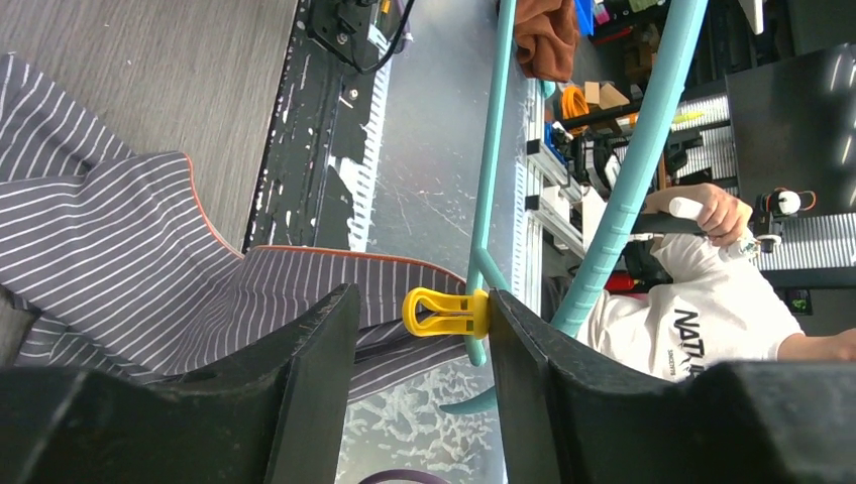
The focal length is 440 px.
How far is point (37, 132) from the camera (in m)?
0.237
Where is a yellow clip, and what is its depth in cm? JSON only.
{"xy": [458, 318], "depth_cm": 14.4}
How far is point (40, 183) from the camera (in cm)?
23.1
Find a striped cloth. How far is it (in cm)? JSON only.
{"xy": [152, 301], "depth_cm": 27.3}
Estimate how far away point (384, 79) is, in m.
0.501
